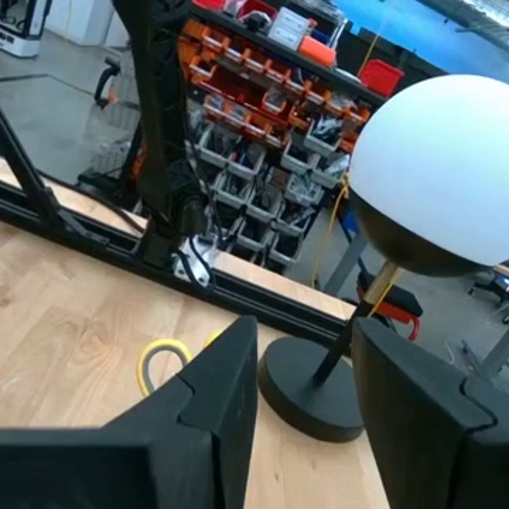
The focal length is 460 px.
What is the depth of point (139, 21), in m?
0.425
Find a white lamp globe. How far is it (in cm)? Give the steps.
Location: (455, 163)
Edge pixels: (456, 75), (456, 273)
Apparent size = 273 − 75 = 198 px
Real size ≈ 18.3 cm
Depth = focal length × real size / apparent size = 460 × 18.3 / 198 = 42.5 cm
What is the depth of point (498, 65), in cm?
447.3
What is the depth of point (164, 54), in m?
0.457
